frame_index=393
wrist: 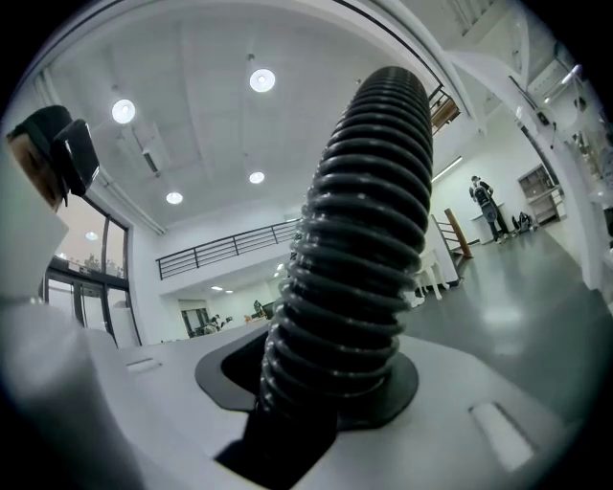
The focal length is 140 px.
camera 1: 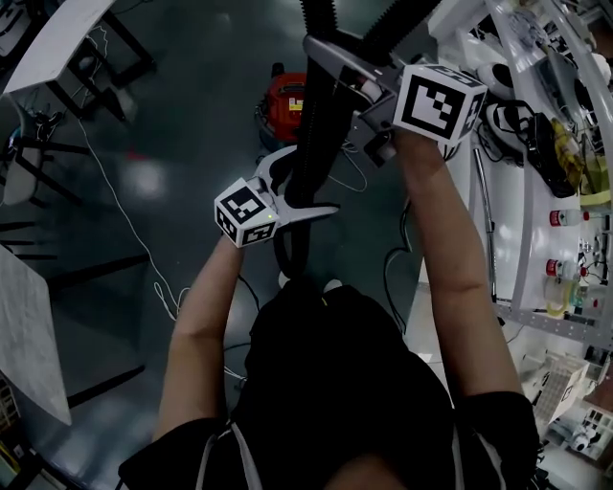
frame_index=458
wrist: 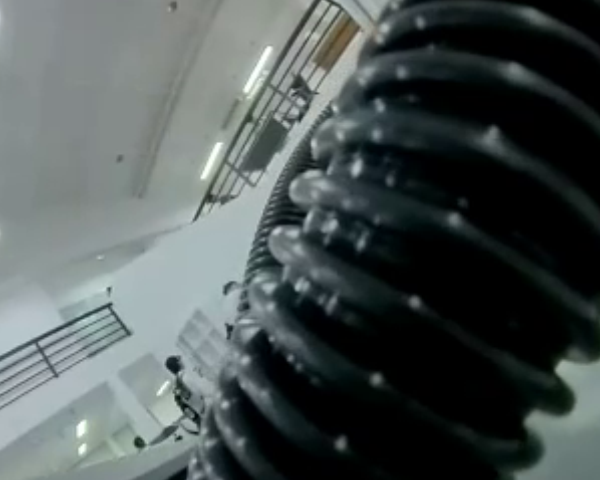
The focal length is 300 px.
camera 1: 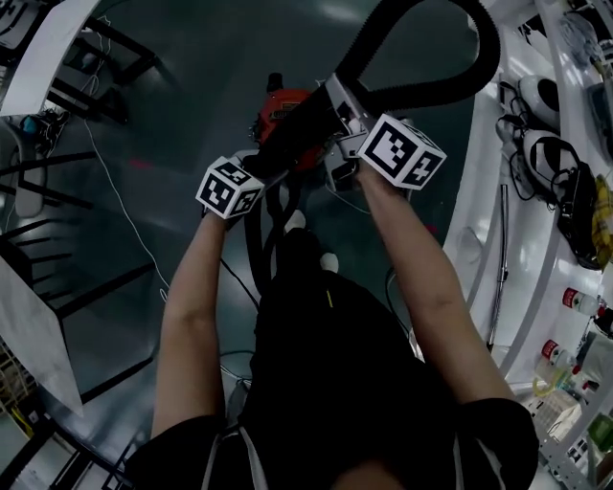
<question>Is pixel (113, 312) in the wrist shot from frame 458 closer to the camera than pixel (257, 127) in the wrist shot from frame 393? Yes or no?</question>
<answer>no</answer>
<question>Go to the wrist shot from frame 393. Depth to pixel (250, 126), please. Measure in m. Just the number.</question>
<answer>3.78</answer>
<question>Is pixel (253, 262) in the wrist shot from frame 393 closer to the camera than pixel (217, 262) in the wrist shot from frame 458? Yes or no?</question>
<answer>no</answer>
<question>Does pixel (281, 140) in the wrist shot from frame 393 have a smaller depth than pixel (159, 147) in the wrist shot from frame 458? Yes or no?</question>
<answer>yes</answer>
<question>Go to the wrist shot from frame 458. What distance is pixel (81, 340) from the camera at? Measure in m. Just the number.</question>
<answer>4.52</answer>
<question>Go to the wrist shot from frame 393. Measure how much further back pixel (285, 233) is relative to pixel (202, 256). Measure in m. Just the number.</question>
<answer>1.32</answer>
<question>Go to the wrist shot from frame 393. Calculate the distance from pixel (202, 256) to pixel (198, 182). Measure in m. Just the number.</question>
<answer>2.98</answer>
